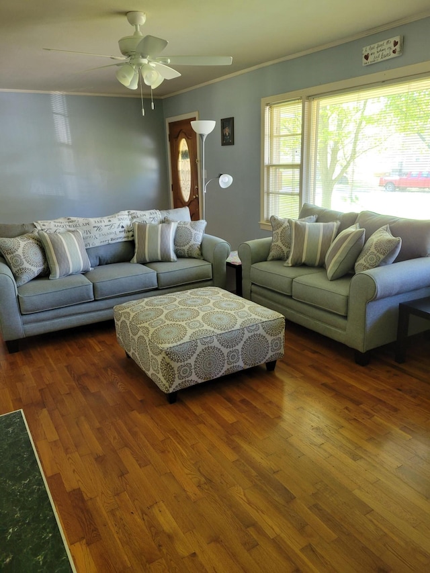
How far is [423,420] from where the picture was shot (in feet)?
7.64

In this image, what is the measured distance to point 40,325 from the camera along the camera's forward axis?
3375mm

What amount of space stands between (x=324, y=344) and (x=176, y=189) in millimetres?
4561

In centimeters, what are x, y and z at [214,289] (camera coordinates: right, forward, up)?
(0, 332, -2)

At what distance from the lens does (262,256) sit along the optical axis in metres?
3.94

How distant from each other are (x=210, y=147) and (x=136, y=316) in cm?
385

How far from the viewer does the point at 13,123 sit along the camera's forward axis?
233 inches

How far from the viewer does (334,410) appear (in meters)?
2.46

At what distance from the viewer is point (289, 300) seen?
11.4ft

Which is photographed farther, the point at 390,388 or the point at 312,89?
the point at 312,89

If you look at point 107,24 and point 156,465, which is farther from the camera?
point 107,24

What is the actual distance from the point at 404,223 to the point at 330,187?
4.42 feet

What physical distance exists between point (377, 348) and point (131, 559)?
232cm

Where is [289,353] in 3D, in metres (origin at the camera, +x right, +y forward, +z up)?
(0.56, 3.20, -0.50)

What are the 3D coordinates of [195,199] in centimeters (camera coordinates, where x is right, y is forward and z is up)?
(-30, 665, 136)

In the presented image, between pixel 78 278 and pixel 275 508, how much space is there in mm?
2469

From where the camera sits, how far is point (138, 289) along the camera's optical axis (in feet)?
12.3

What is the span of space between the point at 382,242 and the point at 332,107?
1.85 meters

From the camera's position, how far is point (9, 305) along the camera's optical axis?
3201 millimetres

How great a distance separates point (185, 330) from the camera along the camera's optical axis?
8.42 ft

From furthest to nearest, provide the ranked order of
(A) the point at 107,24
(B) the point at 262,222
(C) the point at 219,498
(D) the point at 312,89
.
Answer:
(B) the point at 262,222 > (D) the point at 312,89 > (A) the point at 107,24 > (C) the point at 219,498

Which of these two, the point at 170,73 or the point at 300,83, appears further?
the point at 300,83

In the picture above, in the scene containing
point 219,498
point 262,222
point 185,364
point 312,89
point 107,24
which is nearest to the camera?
point 219,498
